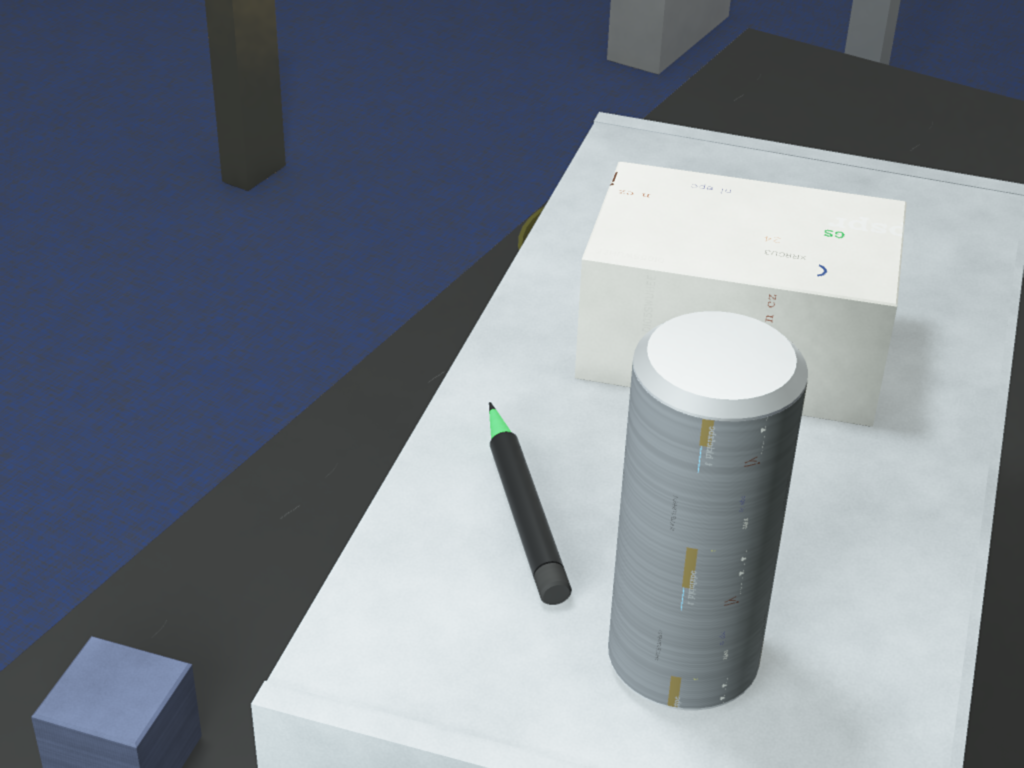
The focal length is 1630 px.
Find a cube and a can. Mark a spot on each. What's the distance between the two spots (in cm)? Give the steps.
Cube: at (119, 711), depth ~ 76.6 cm
Can: at (702, 505), depth ~ 49.5 cm
Offset in the image plane ~ 26.9 cm
Depth offset = 76.6 - 49.5 = 27.1 cm
Straight-line distance = sqrt(offset in the image plane**2 + depth offset**2) = sqrt(26.9**2 + 27.1**2) = 38.2 cm
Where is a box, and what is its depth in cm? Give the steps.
Position in the image: (749, 269)
Opposite edges: (582, 264), (895, 315)
Size in pixels = sqrt((895 - 582)**2 + (315 - 264)**2) = 317 px
Real size ~ 12.7 cm
Depth = focal length * real size / size in pixels = 1630 * 12.7 / 317 = 65.3 cm
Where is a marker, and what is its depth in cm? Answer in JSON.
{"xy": [528, 513], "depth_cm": 61.6}
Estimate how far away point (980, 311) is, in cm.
75.2
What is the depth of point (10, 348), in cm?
267.3
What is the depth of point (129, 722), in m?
0.76
